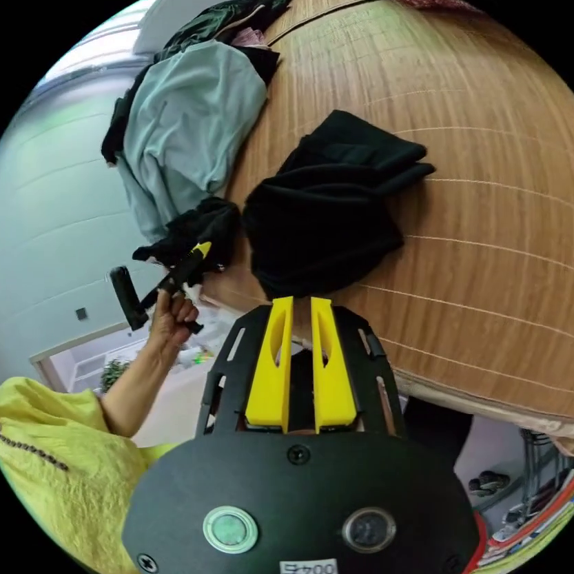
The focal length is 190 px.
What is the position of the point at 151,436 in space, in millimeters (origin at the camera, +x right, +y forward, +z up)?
(-1343, 1197, -1355)

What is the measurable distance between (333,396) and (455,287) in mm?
200

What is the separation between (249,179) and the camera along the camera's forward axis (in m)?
0.404

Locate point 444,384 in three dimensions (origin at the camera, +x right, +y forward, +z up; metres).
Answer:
(0.200, 0.170, -0.119)

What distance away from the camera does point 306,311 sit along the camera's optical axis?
0.334 m

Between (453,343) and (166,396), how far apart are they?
257.1 cm

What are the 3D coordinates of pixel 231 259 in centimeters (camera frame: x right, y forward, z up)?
(-14.7, 50.2, 7.5)

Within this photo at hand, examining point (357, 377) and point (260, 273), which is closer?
point (357, 377)

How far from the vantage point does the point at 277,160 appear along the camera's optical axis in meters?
0.332

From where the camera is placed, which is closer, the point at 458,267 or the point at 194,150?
the point at 458,267

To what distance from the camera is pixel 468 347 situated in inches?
5.91

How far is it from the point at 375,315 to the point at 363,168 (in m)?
0.180

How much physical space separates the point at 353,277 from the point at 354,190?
0.110 m

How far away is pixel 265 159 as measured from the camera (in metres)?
0.355

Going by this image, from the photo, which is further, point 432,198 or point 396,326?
point 396,326

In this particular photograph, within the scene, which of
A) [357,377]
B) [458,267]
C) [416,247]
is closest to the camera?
[357,377]

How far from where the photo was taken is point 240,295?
0.497 meters

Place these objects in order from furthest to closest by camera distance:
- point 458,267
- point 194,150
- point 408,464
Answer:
point 194,150 → point 458,267 → point 408,464

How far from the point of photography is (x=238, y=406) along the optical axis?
5.9 cm

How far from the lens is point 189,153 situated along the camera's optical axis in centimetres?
41.4

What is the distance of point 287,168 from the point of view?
25.7cm

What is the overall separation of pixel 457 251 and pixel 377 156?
13.4 cm

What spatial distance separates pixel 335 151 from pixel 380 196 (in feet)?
0.308
